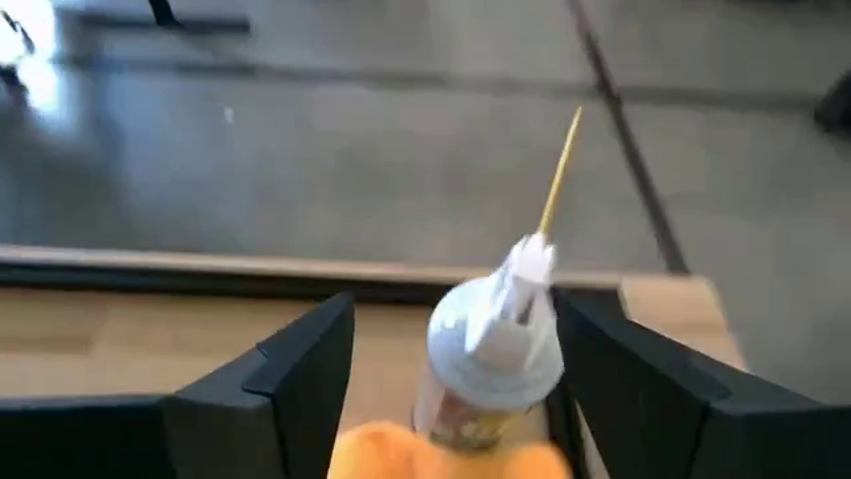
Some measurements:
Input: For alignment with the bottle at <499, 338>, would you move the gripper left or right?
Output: right
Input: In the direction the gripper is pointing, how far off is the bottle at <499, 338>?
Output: 5.9 cm
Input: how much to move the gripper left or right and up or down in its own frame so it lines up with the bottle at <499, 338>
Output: 2.1 cm right and 4.7 cm down
